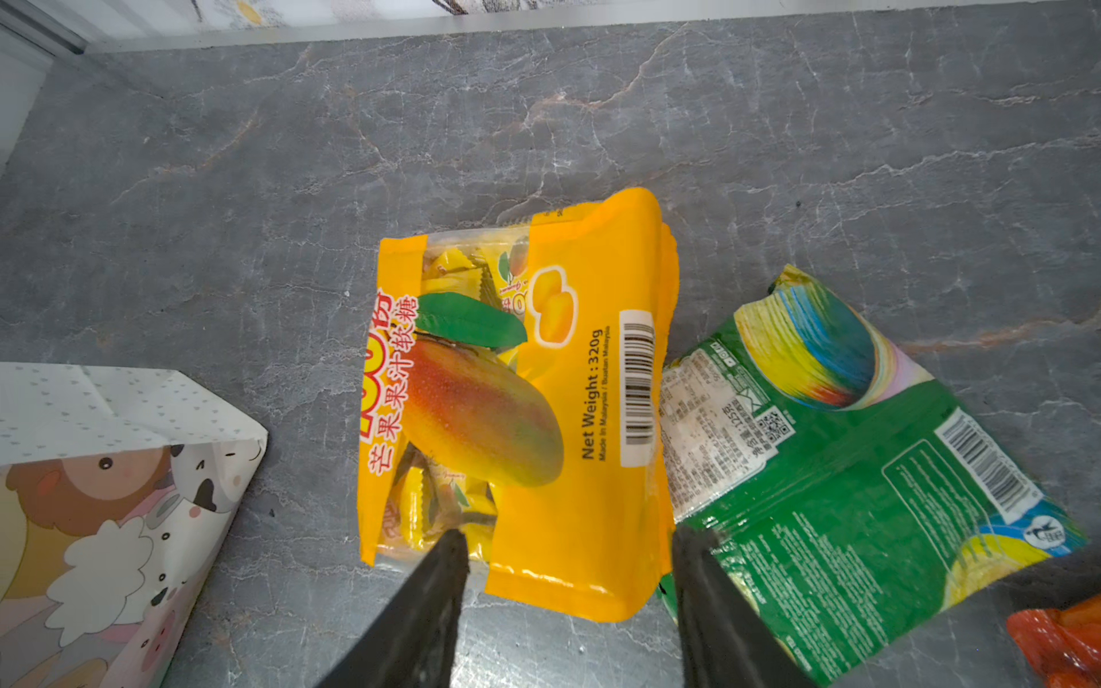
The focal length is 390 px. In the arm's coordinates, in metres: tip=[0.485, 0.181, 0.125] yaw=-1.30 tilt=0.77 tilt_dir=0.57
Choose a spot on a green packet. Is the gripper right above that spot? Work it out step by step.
Green packet: pixel (873, 509)
Where the gripper would land: (587, 526)
Gap right in the image ≈ 0.097 m
Gap up in the image ≈ 0.000 m
Image right, in the arm's axes = (cos(yaw), sin(yaw)) = (cos(-1.30), sin(-1.30)) = (0.267, -0.964)
Image up, in the arm's axes = (-sin(yaw), cos(yaw)) = (0.964, 0.267)
Move = gap right × image right + gap up × image up = 0.097 × (0.267, -0.964) + 0.000 × (0.964, 0.267) = (0.026, -0.094) m
Target = tip + move = (0.485, 0.181) + (0.026, -0.094) = (0.511, 0.087) m
Distance to move = √(0.026² + (-0.094)²) = 0.098 m
Lined up (within 0.02 m)? 0.098 ≥ 0.02, so no
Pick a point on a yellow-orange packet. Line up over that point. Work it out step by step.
Yellow-orange packet: pixel (518, 335)
Where the gripper would land: (587, 526)
Gap right in the image ≈ -0.030 m
Gap up in the image ≈ 0.063 m
Image right, in the arm's axes = (cos(yaw), sin(yaw)) = (cos(-1.30), sin(-1.30)) = (0.267, -0.964)
Image up, in the arm's axes = (-sin(yaw), cos(yaw)) = (0.964, 0.267)
Move = gap right × image right + gap up × image up = -0.030 × (0.267, -0.964) + 0.063 × (0.964, 0.267) = (0.053, 0.046) m
Target = tip + move = (0.485, 0.181) + (0.053, 0.046) = (0.538, 0.227) m
Distance to move = √(0.053² + 0.046²) = 0.070 m
Lined up before the move (within 0.02 m)? 0.070 ≥ 0.02, so no
